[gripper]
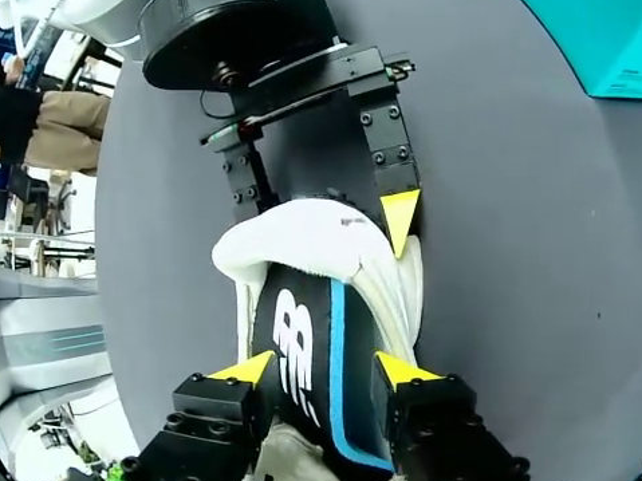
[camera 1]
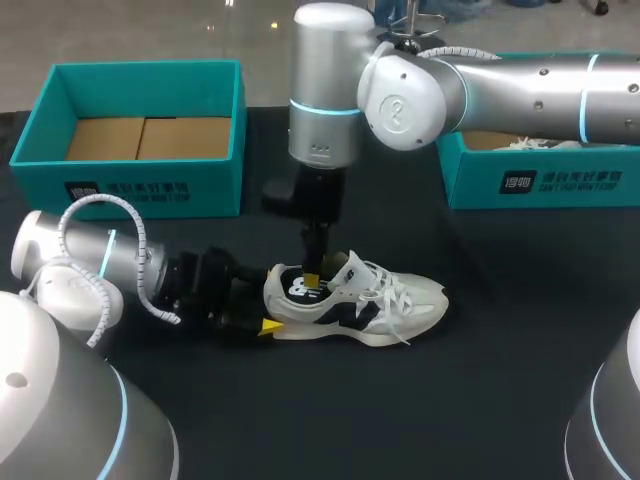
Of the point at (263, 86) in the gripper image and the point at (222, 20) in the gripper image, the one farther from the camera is the point at (263, 86) in the gripper image.
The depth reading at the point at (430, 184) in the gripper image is 17.5 cm.
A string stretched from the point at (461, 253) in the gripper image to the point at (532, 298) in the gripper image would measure 5.9 cm.
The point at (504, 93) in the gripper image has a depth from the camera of 15.4 cm.
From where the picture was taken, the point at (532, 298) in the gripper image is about 14.2 cm away.
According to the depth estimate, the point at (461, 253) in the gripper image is 16.5 cm from the camera.
